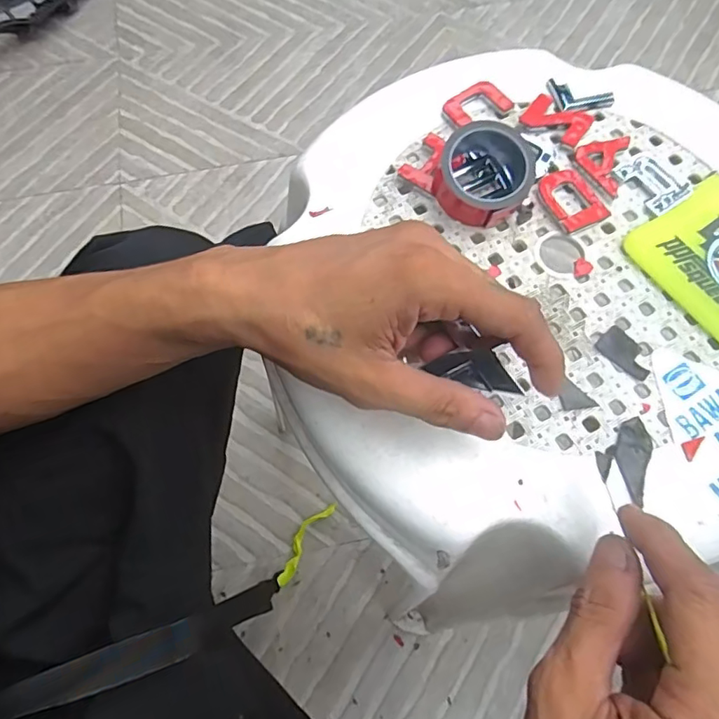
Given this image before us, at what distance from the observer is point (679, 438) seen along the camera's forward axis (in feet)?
0.821

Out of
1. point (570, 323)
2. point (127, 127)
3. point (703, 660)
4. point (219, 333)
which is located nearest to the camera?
point (703, 660)

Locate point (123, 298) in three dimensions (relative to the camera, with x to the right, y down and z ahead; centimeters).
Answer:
(-10.0, -2.6, 22.7)

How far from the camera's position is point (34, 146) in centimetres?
85.8

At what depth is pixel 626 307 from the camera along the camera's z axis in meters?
0.277

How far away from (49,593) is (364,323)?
27.1 cm

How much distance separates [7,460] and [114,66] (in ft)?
2.875

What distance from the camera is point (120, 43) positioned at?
0.958 m

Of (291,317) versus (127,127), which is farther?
(127,127)

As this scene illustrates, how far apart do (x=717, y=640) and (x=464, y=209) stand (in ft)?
0.719

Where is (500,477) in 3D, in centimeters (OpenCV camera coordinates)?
(6.4, 5.4, 24.4)

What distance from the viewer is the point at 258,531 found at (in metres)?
0.653

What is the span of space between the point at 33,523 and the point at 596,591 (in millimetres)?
300

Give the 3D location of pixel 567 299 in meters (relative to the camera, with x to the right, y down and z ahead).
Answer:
(0.108, -0.031, 0.279)

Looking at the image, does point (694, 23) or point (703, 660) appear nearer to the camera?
point (703, 660)

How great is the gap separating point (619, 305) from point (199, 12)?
1.022 meters

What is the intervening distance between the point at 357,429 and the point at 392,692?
475 millimetres

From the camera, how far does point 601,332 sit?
272mm

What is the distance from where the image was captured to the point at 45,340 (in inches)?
9.37

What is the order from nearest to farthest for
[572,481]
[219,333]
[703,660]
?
[703,660], [219,333], [572,481]

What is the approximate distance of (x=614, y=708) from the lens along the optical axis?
17.6 centimetres

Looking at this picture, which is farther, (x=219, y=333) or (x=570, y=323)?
(x=570, y=323)

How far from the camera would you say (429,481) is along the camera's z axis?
0.245 meters
